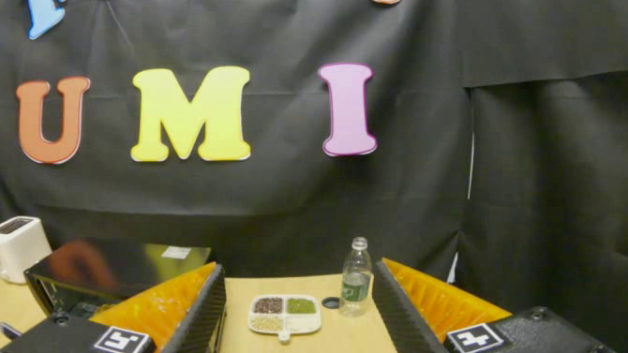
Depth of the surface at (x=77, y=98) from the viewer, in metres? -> 0.658
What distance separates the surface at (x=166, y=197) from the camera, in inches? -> 31.0
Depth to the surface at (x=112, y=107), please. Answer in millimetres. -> 707
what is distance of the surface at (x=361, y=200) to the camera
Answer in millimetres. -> 910
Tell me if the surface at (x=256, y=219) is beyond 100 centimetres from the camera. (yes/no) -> no
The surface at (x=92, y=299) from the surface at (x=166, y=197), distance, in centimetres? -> 40.8
